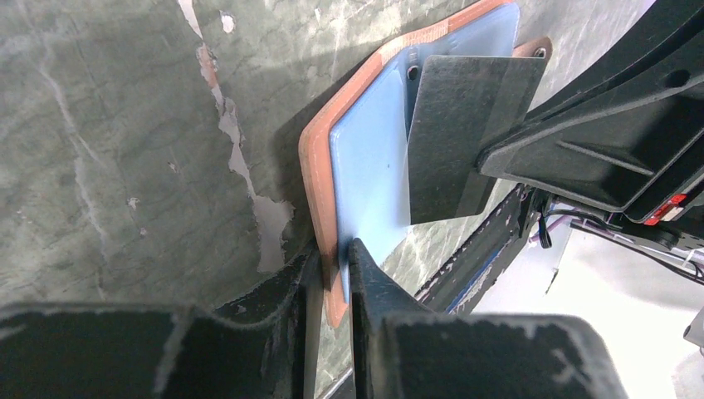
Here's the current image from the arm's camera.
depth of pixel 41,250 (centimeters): 8
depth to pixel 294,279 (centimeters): 10
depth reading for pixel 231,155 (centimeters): 11
